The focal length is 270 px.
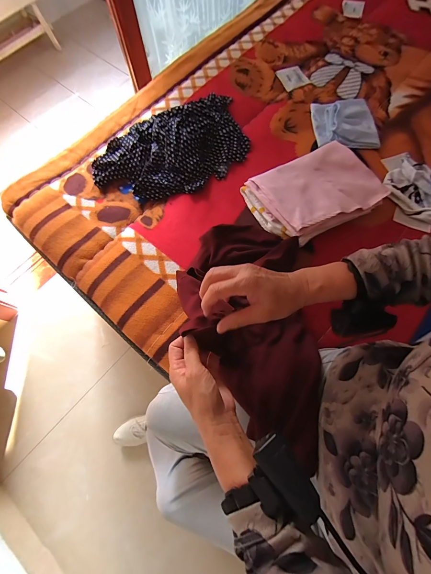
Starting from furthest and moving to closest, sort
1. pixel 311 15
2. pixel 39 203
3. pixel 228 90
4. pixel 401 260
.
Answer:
1. pixel 311 15
2. pixel 228 90
3. pixel 39 203
4. pixel 401 260

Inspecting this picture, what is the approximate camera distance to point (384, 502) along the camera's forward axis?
0.697 ft

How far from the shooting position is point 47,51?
1.455 m

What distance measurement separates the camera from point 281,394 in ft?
1.293

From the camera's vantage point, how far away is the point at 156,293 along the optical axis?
545 mm

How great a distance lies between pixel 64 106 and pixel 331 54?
1294 mm

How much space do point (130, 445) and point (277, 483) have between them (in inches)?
30.26

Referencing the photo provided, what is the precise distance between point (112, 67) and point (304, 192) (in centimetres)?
159.2

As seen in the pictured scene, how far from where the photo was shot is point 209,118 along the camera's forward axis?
643 mm

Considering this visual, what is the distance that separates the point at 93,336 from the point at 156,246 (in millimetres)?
570

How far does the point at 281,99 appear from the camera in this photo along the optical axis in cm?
71.3

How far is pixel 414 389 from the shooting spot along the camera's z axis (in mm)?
221

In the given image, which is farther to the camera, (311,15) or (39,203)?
(311,15)

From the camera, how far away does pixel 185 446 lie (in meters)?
0.441

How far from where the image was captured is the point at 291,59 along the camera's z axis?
0.759m

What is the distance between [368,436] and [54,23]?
6.974 ft

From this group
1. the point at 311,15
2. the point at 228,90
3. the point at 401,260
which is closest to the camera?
the point at 401,260

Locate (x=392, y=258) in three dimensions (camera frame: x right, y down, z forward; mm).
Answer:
(201, -32, 304)

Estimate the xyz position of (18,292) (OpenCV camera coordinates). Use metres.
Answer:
(-0.770, 0.022, 1.049)

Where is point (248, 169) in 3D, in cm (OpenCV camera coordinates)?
(7.9, -27.9, 63.8)

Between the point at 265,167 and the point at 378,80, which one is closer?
the point at 265,167

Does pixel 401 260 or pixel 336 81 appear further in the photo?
pixel 336 81

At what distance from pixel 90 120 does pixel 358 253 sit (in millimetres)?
1585
